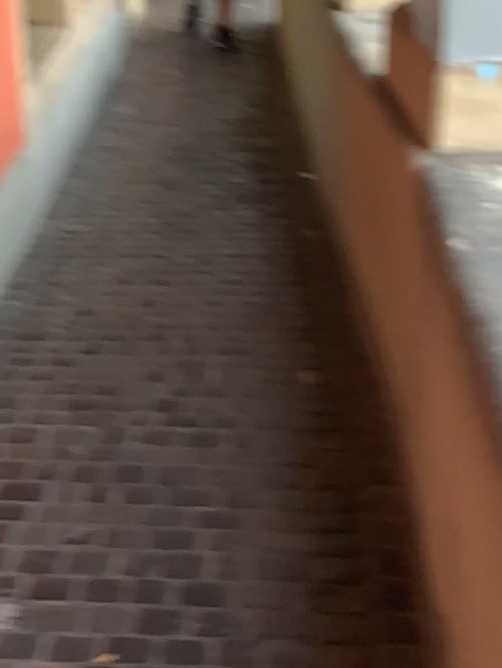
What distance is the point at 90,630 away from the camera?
2.43 metres

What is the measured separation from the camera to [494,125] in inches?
115

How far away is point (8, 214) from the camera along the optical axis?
465 cm

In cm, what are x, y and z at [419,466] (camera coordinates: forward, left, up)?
(234, -28, -22)

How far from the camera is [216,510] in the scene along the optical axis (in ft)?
9.39

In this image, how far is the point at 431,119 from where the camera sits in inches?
114

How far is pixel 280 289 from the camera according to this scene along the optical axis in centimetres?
411

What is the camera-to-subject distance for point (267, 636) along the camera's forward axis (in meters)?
2.43

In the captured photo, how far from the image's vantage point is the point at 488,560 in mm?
1626

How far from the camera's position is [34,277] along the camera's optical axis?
417 cm

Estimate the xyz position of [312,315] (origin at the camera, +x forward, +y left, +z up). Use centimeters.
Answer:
(390, -17, 5)
